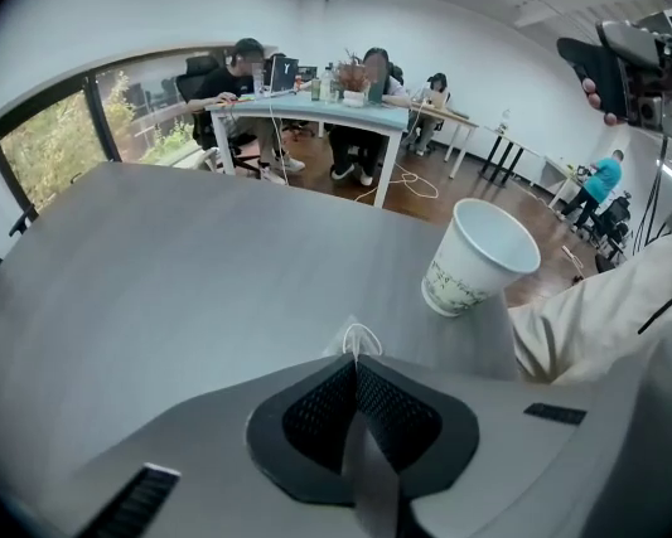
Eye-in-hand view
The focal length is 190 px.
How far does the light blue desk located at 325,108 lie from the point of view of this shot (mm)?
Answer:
Estimated at 717 mm.
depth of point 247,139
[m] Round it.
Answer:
It's about 1.35 m away.
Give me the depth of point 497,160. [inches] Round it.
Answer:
Approximately 101 in.
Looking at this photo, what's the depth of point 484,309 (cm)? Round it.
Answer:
It's roughly 17 cm from the lens.
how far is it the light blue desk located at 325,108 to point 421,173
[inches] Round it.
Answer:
Around 70 in, point to point.
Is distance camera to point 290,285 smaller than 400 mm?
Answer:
Yes
